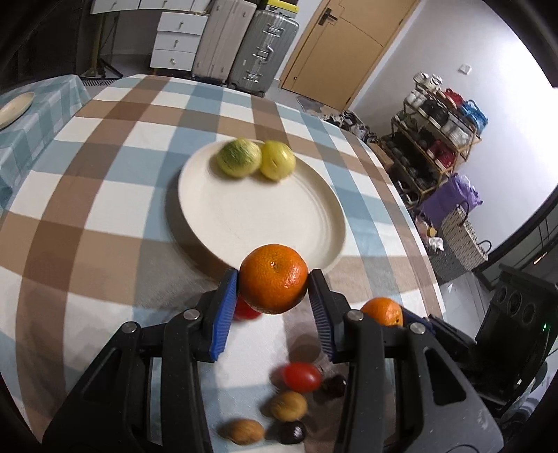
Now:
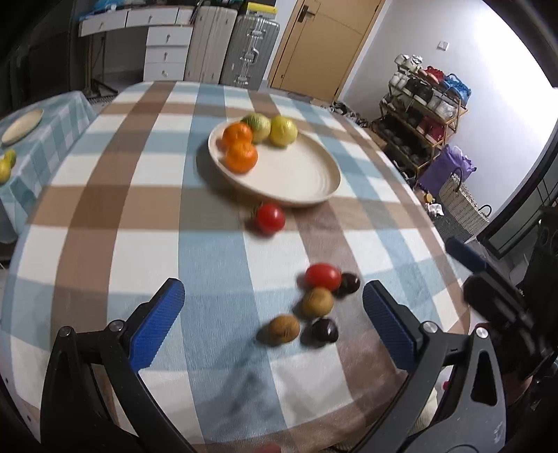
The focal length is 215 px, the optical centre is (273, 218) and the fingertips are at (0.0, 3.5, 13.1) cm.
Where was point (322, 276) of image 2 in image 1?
[298, 381]
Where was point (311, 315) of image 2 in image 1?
[280, 419]
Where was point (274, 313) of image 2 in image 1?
[238, 412]
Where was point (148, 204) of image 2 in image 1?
[101, 261]
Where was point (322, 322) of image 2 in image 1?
[290, 425]
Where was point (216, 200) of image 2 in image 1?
[182, 261]
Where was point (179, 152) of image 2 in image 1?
[147, 182]
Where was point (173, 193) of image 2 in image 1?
[130, 248]
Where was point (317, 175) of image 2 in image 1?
[317, 222]
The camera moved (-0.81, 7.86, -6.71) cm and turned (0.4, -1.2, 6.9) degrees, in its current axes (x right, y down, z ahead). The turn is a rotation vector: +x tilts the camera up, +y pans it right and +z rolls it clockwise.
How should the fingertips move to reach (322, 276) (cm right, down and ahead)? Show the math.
Match in image 1: (298, 381)
Lens distortion: too large to triangulate
Depth ≈ 21.0 cm
Right of the camera ≈ 5.0 cm
Down from the camera ≈ 6.0 cm
Offset = (right, down, depth) − fingertips = (5.0, 6.0, 21.0) − (0.0, 3.5, 13.1) = (5.0, 2.5, 7.9) cm
Would the fingertips close on that exact spot? no
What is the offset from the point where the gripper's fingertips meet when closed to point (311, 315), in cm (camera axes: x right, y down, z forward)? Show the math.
Match in image 1: (280, 419)
Lens distortion: too large to triangulate
Depth ≈ 19.2 cm
Right of the camera ≈ 3.8 cm
Down from the camera ≈ 9.5 cm
Offset = (right, down, depth) − fingertips = (3.8, 9.5, 19.2) − (0.0, 3.5, 13.1) = (3.8, 6.0, 6.1) cm
Would the fingertips close on that exact spot? no
